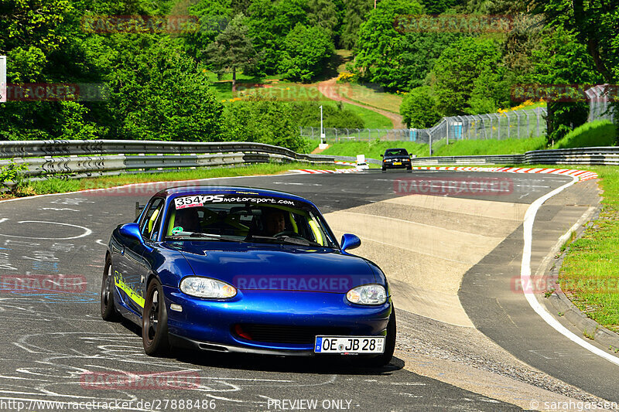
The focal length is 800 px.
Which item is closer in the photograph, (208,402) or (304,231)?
(208,402)

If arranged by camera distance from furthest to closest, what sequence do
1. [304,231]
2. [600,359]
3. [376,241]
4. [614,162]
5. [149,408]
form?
1. [614,162]
2. [376,241]
3. [600,359]
4. [304,231]
5. [149,408]

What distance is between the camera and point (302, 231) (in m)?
7.69

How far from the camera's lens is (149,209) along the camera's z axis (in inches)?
320

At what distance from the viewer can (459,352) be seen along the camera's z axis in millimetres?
8711

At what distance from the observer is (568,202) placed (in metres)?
23.9

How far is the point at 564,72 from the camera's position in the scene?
2019 inches

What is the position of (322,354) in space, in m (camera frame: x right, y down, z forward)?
(0.10, 1.13, 6.03)

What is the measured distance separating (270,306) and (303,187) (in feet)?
68.8

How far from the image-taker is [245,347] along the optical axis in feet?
19.4

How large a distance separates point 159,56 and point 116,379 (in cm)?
5618

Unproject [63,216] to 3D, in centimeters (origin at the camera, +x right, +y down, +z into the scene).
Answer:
(-505, 21, 1634)

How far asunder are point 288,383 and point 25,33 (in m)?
35.2

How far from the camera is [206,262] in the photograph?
20.4 feet

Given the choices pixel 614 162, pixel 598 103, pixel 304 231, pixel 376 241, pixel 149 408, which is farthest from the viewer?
pixel 598 103

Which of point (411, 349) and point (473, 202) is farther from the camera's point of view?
point (473, 202)

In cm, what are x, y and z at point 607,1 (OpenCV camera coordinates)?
(1723, -1180, 4594)

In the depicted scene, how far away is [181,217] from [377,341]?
2.21 m

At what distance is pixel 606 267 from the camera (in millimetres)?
14109

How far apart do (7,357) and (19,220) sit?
9759 mm

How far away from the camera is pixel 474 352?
29.3ft

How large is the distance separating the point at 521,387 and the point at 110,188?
17.9m

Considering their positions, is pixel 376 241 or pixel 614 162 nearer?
pixel 376 241
